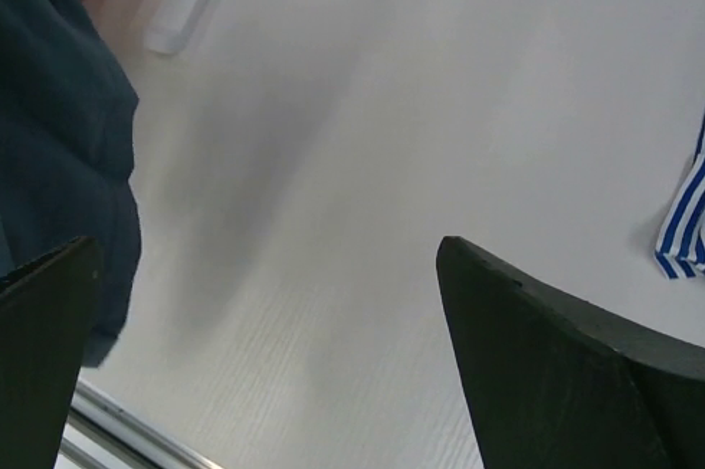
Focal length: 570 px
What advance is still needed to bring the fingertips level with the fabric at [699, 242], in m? 0.116
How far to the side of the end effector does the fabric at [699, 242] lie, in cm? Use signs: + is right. 27.6
